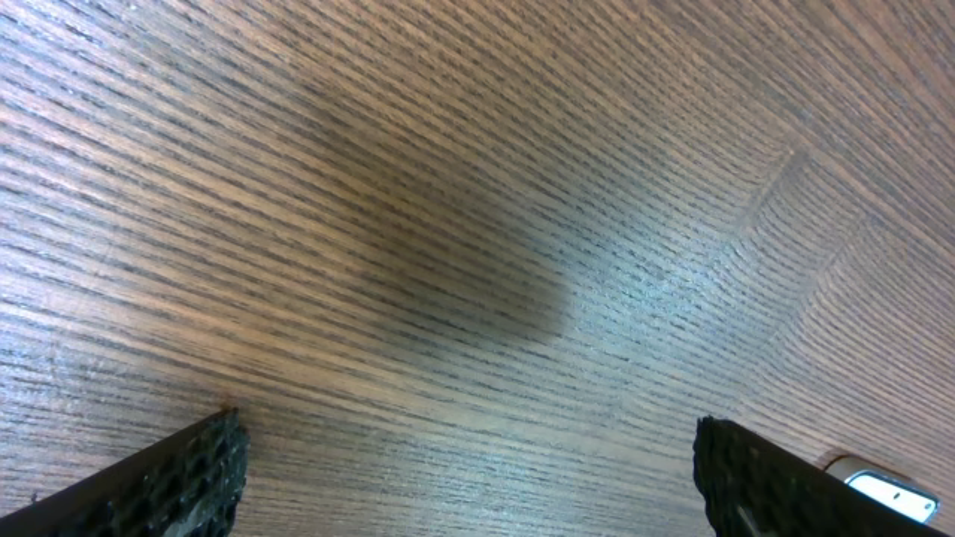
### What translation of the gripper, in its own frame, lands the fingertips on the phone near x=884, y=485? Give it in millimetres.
The move is 149 millimetres right, 75 millimetres down and 52 millimetres forward.

